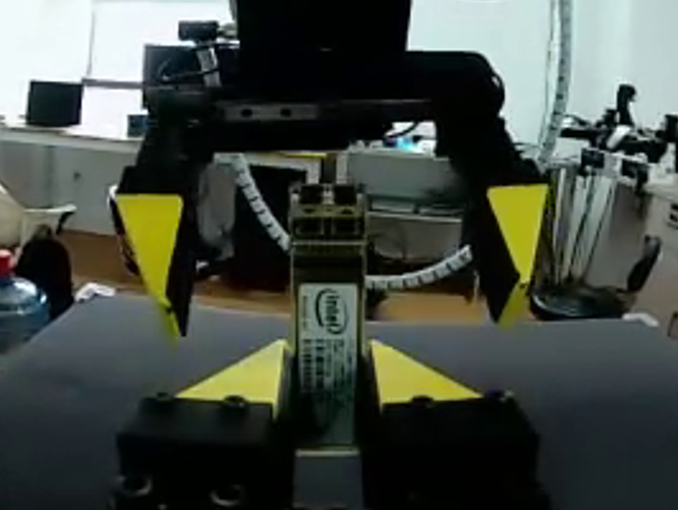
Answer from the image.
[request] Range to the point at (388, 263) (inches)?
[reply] 116.0 inches.
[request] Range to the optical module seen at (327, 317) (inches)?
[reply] 4.1 inches.
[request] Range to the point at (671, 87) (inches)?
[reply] 99.7 inches.
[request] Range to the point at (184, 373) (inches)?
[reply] 18.1 inches.
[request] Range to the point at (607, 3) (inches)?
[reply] 98.0 inches.
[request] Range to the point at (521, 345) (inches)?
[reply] 21.8 inches.
